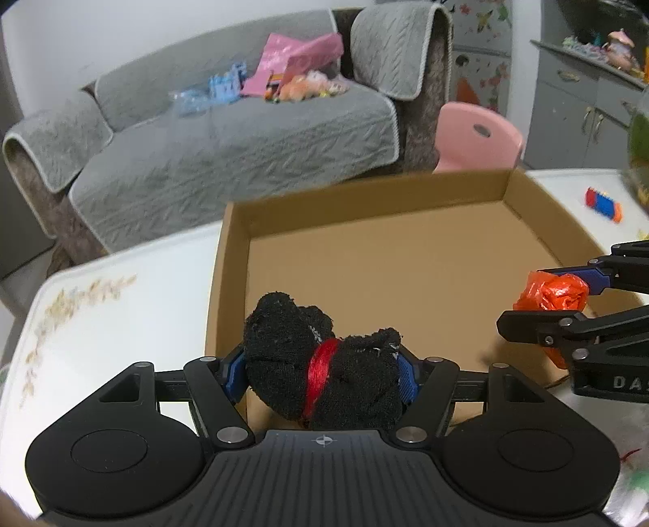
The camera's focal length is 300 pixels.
Input: What depth would a depth sensor at the camera report for the point at [202, 326]? Round it. Tell me briefly.
Output: About 10 inches from the camera.
Input: how far is it the open cardboard box at [227, 284] to the white table at [122, 324]
Round it. Tell me briefly.
Output: About 5 inches apart.
Input: So how far away from us is the white table at [122, 324] in this picture? Round it. Tell me briefly.
Output: 10 inches from the camera.
Input: Judging by depth only, is the point at [120, 289] nearer to the viewer than the open cardboard box at [227, 284]?
Output: Nope.
Input: How far does the point at [408, 233] lie from the point of view of this shot? Round it. Tell me briefly.
Output: Roughly 12 inches from the viewpoint.
